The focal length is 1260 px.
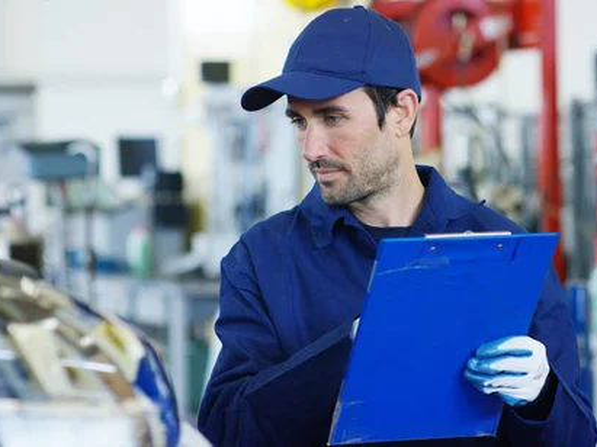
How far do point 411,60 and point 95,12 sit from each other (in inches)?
525

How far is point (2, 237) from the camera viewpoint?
7.17m

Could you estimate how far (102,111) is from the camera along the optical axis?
14.9 m

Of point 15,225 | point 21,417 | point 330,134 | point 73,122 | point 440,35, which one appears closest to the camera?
point 21,417

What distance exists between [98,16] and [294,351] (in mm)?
13450

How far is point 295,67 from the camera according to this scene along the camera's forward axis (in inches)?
80.8

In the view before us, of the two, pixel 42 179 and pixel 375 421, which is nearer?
pixel 375 421

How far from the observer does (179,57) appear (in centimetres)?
1004

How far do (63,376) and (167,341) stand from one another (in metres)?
6.37

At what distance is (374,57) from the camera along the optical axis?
2031mm

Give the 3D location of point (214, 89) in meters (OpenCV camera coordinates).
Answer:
(-0.53, -0.84, 7.92)

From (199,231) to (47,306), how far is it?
6.93 meters

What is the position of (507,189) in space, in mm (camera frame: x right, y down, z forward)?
(1153, -188, 6999)

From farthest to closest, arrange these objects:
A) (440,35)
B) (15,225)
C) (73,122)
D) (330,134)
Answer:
(73,122)
(15,225)
(440,35)
(330,134)

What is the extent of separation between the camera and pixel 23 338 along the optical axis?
182cm

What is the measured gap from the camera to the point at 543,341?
2.02 m

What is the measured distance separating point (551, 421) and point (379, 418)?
10.5 inches

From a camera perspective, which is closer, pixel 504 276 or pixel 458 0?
pixel 504 276

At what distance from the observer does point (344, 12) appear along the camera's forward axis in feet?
6.90

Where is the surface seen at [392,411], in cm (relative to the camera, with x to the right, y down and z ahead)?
(14, 28, 189)

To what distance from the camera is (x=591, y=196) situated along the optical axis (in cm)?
830

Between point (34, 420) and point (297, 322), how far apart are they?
1.65 ft

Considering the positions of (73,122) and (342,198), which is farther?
(73,122)
